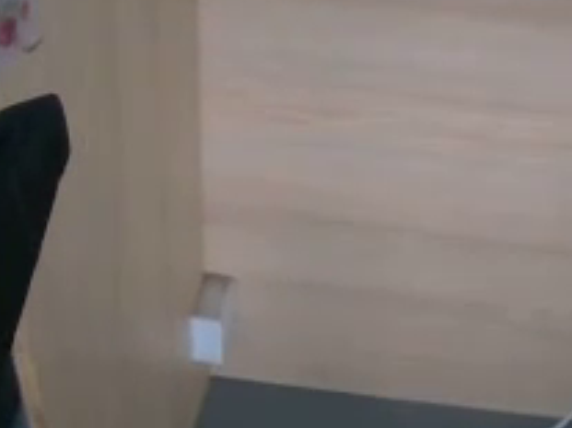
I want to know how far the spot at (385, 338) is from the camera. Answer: 124.3 cm
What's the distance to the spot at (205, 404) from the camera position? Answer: 130.6 cm
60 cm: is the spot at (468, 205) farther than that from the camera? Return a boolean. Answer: true
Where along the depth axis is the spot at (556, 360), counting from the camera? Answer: 121.8 cm
